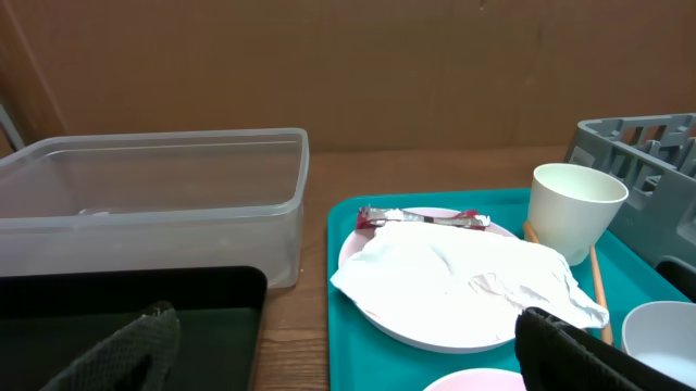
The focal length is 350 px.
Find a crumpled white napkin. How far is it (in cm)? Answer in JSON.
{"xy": [457, 270], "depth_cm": 29.6}
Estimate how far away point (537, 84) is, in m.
0.57
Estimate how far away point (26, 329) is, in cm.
29.4
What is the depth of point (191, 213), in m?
0.27
